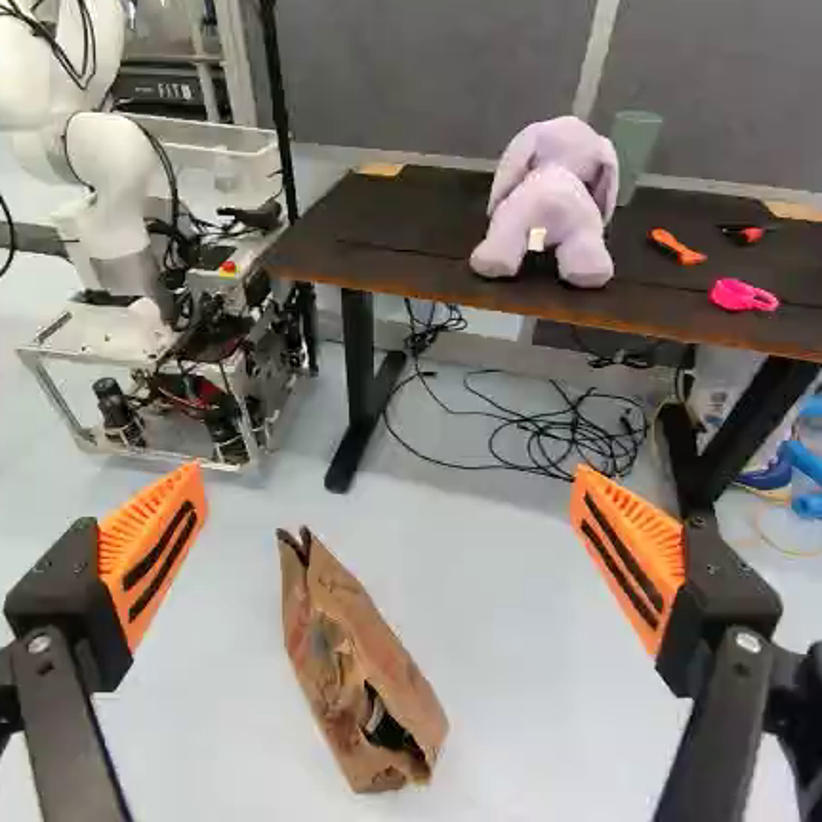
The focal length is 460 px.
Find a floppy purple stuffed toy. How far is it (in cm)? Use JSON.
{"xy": [550, 208], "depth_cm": 66.5}
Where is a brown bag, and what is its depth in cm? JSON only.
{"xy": [361, 687], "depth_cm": 59.9}
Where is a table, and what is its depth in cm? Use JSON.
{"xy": [393, 235], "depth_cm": 86.1}
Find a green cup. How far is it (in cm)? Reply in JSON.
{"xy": [637, 157], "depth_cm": 93.6}
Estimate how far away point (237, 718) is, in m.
0.823
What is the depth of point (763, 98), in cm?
97.2
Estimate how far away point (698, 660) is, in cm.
10.9
